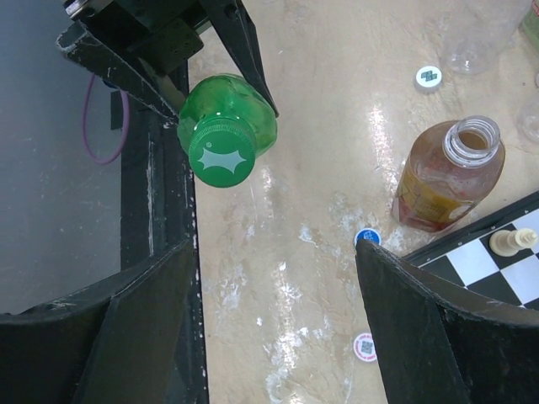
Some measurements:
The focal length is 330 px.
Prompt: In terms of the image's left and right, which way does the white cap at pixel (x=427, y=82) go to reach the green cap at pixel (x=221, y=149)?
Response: left

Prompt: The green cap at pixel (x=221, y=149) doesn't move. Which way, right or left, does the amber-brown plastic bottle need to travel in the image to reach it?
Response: left

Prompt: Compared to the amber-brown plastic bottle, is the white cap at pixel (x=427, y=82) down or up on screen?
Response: up

